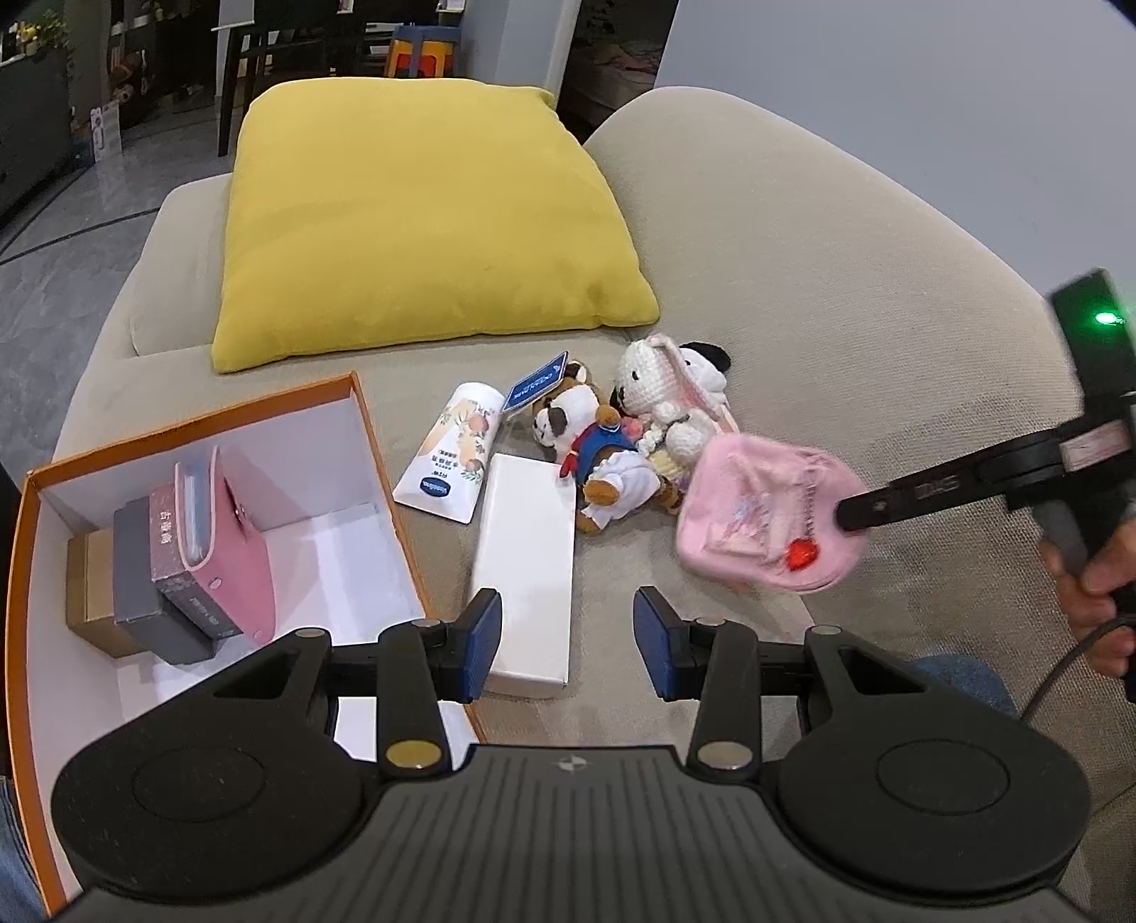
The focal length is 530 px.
Q1. If a cover slid in from the right edge of the image, would the pink pouch be hidden after or before the pink wallet?
A1. before

Q2. With x increasing to the right across the image, is the x-coordinate of the pink wallet less than that of the cream tube?
A2. yes

Q3. Would it be correct to say the cream tube sits farther from the lens than the pink wallet?
A3. yes

Q4. Which direction of camera yaw, left or right, would bring the pink pouch closer to the middle of the image?
A4. right

